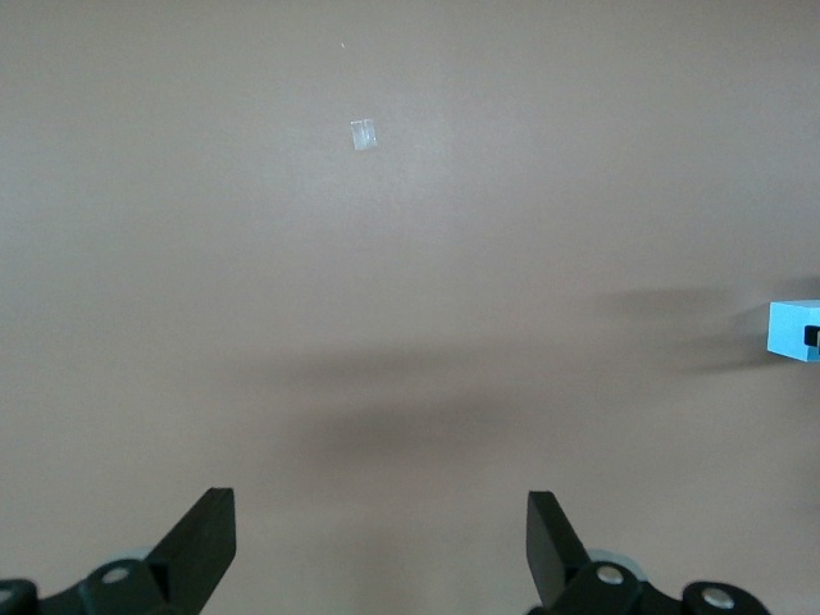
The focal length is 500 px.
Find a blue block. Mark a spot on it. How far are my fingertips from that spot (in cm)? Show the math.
Where the fingertips would meet: at (382, 500), depth ≈ 16.4 cm
Blue block: at (789, 317), depth ≈ 55.9 cm
Ahead = object depth - fingertip depth = 55.9 - 16.4 = 39.5 cm
Right of the fingertips ≈ 43.8 cm
Down from the fingertips ≈ -5.8 cm
Total distance = √(ahead² + right² + down²) = √(39.5² + 43.8² + (-5.8)²) = 59.3 cm
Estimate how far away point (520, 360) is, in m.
0.584
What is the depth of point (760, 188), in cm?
56.1
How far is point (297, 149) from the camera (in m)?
0.539
